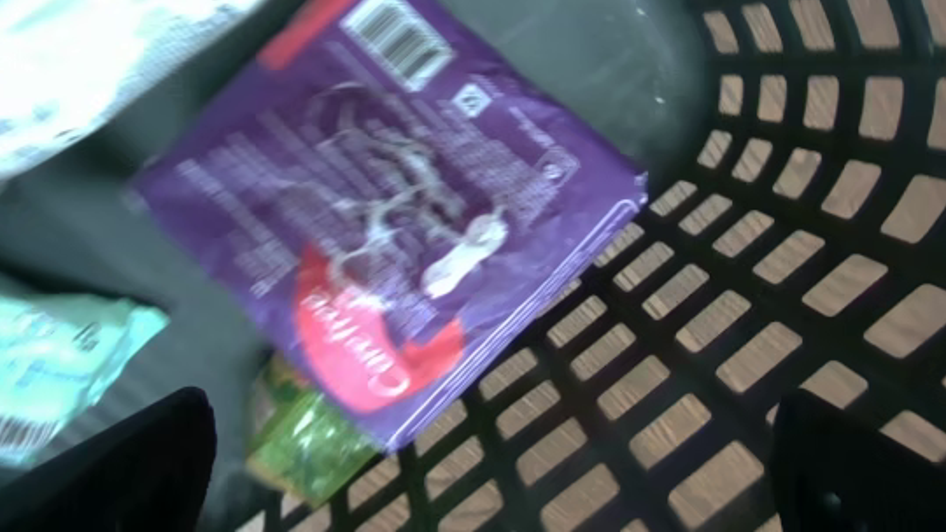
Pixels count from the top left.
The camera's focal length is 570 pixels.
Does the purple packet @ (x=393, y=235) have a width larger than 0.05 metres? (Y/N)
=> Y
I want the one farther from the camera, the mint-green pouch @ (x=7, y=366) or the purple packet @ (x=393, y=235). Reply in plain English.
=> I think the mint-green pouch.
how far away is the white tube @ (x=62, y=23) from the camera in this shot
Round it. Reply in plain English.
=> It's 0.17 metres away.
